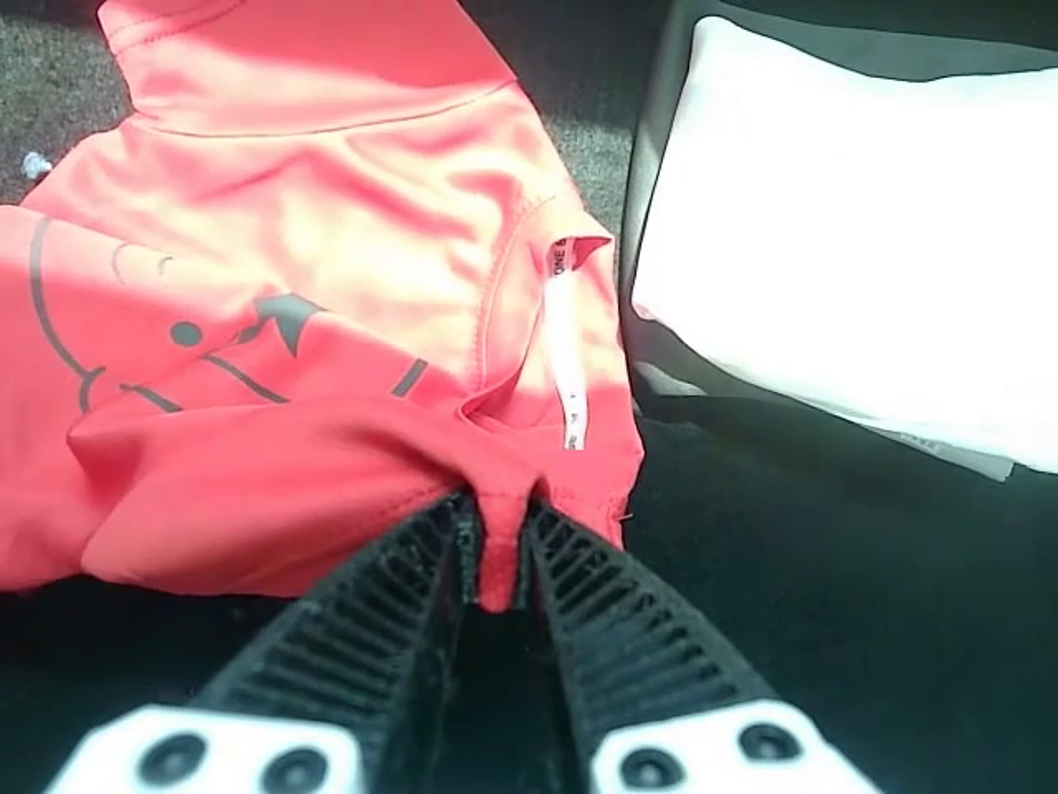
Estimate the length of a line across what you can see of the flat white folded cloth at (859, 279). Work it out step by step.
True size: about 13.0 cm
Endpoints: (839, 414), (891, 80)
Size in the image = sqrt((891 - 839)^2 + (414 - 80)^2) = 338 px
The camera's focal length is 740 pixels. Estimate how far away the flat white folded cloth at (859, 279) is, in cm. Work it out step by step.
Distance from the camera = focal length * true size / size in the image = 740 * 13.0 / 338 = 28.5 cm
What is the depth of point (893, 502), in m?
0.305
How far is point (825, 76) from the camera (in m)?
0.280
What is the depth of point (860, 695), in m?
0.303
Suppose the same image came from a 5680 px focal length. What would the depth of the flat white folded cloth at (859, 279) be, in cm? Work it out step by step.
Distance from the camera = focal length * true size / size in the image = 5680 * 13.0 / 338 = 218.5 cm
